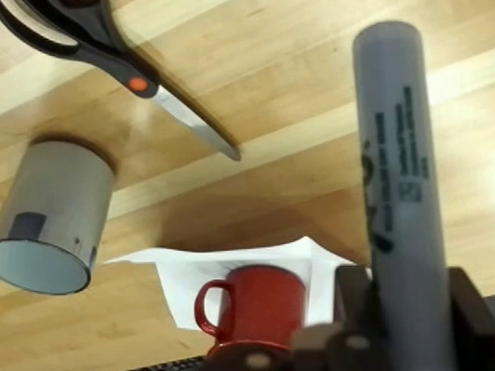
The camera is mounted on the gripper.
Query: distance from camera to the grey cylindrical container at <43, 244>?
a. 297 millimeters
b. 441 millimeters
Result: b. 441 millimeters
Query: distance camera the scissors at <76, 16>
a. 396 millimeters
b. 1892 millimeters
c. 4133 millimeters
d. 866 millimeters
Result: a. 396 millimeters
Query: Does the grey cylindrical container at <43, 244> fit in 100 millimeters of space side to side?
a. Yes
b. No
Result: a. Yes
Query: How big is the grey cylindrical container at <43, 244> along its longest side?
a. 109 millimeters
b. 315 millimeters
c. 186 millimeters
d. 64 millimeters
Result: a. 109 millimeters
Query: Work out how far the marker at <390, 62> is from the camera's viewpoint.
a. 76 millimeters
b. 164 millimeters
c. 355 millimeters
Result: b. 164 millimeters
